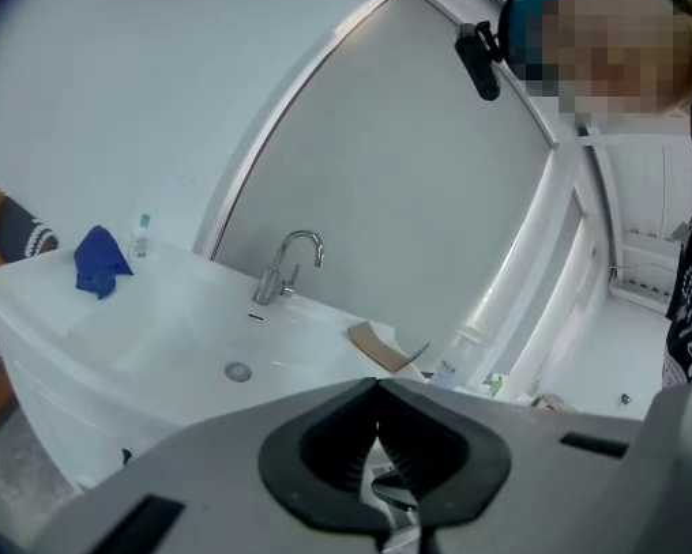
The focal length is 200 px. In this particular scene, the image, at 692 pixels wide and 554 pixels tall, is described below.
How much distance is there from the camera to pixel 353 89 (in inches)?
27.34

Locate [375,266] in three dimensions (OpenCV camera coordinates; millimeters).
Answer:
(135, -51, 946)

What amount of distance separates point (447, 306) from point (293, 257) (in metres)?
0.93

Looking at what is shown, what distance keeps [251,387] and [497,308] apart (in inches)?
56.95

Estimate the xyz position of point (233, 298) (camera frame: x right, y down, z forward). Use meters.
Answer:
(-0.324, 0.061, 0.566)

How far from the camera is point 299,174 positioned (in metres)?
0.76

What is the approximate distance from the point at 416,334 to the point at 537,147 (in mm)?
1680

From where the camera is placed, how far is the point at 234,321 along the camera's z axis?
51.6 cm

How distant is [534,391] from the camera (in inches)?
70.79

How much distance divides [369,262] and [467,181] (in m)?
0.71

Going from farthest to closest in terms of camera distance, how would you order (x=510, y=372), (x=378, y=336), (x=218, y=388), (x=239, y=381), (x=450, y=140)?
(x=510, y=372) > (x=450, y=140) > (x=378, y=336) > (x=239, y=381) > (x=218, y=388)

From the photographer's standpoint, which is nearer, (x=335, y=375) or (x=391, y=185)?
(x=335, y=375)

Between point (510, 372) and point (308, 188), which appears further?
point (510, 372)

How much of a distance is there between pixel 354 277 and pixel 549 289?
2018 millimetres

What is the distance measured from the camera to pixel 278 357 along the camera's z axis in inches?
20.64

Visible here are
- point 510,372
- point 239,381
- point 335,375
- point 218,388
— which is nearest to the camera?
point 218,388

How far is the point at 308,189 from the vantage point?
0.78 meters

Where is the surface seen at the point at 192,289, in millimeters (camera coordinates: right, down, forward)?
(-422, 32, 510)

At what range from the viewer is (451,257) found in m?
1.05

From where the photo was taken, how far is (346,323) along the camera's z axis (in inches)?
28.01

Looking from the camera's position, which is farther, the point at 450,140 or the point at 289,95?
the point at 450,140

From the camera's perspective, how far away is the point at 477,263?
3.673 feet

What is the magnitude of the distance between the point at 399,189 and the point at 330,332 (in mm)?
682
